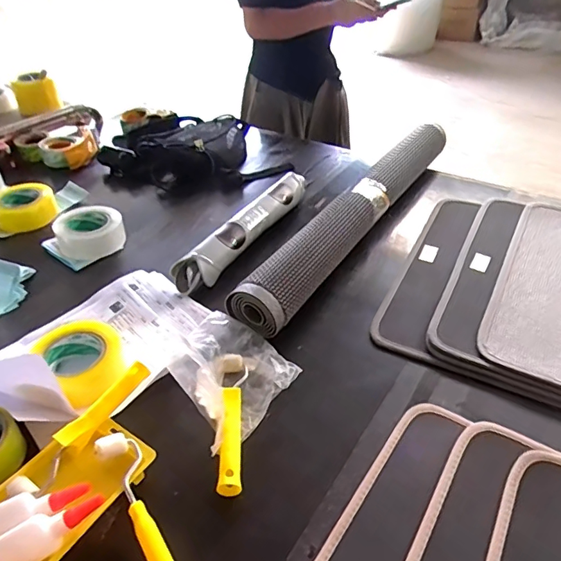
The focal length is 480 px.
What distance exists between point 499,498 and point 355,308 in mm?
331

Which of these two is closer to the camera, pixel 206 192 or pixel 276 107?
pixel 206 192

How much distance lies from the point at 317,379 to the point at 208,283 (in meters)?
0.25

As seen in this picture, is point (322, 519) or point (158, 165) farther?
point (158, 165)

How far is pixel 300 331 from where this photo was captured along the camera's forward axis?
730mm

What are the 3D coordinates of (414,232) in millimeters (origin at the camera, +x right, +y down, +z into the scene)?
(255, -92, 920)

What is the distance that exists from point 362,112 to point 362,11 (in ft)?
3.13

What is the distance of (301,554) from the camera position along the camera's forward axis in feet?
1.65

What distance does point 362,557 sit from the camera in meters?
0.50

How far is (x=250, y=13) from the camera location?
1.14 metres

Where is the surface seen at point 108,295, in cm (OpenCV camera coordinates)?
(-25.7, 2.3, 72.6)

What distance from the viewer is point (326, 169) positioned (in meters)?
1.08

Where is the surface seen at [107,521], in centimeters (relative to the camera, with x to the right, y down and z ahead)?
(-18.4, 25.6, 51.5)

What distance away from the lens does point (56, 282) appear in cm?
74.0

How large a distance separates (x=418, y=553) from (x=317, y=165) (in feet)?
2.67

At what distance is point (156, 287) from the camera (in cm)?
75.3

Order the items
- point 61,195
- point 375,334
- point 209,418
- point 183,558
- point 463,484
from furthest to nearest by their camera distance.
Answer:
point 61,195, point 375,334, point 209,418, point 463,484, point 183,558

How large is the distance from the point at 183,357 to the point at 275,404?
0.455 ft

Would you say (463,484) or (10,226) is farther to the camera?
(10,226)

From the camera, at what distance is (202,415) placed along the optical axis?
0.63m

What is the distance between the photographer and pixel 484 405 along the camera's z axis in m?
0.64

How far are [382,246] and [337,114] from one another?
27.33 inches

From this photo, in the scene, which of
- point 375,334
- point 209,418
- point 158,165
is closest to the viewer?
point 209,418
